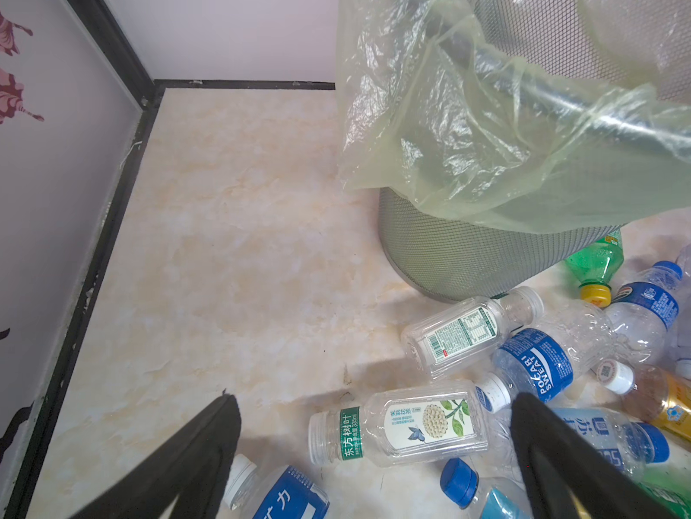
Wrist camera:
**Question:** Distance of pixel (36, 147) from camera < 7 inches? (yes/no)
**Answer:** No.

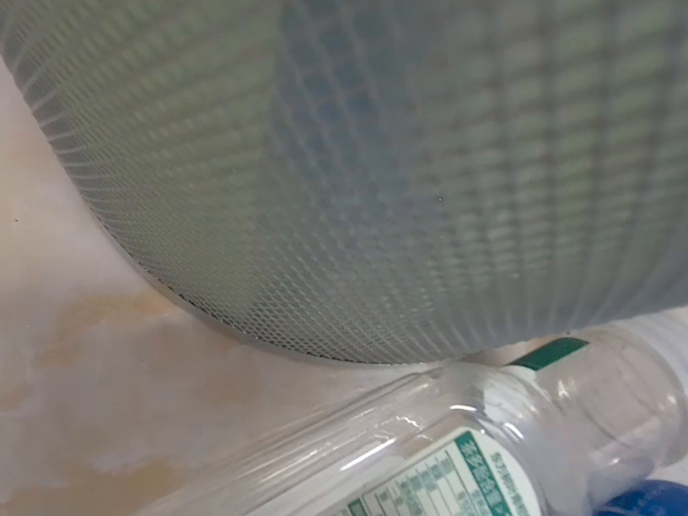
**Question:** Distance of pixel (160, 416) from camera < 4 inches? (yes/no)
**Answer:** No.

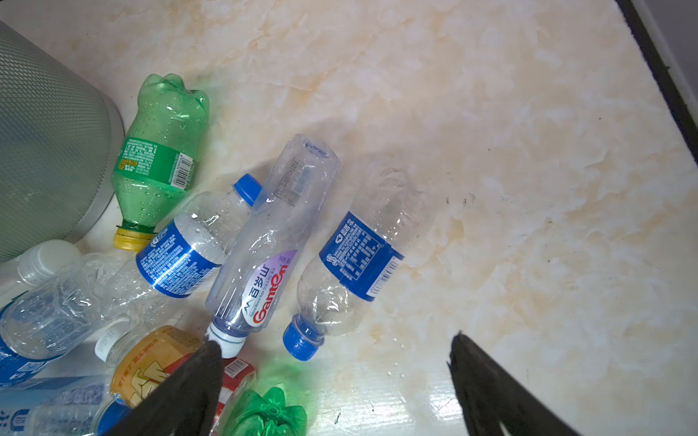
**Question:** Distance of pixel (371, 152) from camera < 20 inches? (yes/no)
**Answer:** Yes.

